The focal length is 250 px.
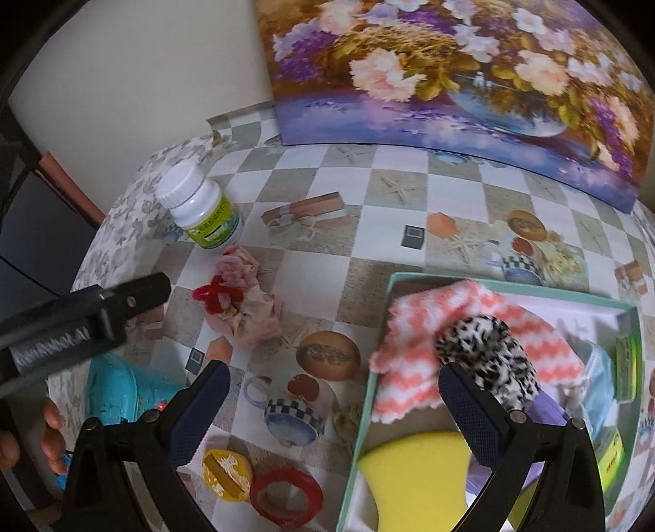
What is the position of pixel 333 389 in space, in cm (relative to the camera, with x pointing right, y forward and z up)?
(0.1, 18.4, -7.8)

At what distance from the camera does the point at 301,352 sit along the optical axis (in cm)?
20.1

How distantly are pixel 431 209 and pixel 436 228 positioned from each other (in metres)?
0.02

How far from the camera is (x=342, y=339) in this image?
7.84 inches

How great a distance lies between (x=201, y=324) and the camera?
23.1cm

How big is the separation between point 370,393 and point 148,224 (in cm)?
41.9

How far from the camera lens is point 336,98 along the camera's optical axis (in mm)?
251

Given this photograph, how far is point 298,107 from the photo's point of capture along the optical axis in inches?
10.68

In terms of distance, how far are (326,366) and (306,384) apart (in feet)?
0.07

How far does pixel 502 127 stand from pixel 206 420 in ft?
1.24

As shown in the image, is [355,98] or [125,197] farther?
[125,197]

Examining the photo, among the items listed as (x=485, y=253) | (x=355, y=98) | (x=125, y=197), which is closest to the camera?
(x=485, y=253)

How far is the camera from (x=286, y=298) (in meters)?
0.22

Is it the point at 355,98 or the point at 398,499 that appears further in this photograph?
the point at 355,98

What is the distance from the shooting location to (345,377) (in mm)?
186

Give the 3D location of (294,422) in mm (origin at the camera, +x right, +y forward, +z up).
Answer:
(-29, 178, -106)

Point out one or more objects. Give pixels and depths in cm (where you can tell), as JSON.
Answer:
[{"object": "pink zigzag cloth", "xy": [532, 327], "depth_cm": 13.7}, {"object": "yellow sponge", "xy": [414, 471], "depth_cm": 12.0}, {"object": "red tape ring", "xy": [287, 495]}, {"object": "flower painting", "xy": [450, 74]}, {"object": "mint green box", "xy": [368, 404], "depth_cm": 14.9}]

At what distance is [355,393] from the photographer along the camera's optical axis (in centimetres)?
17.9
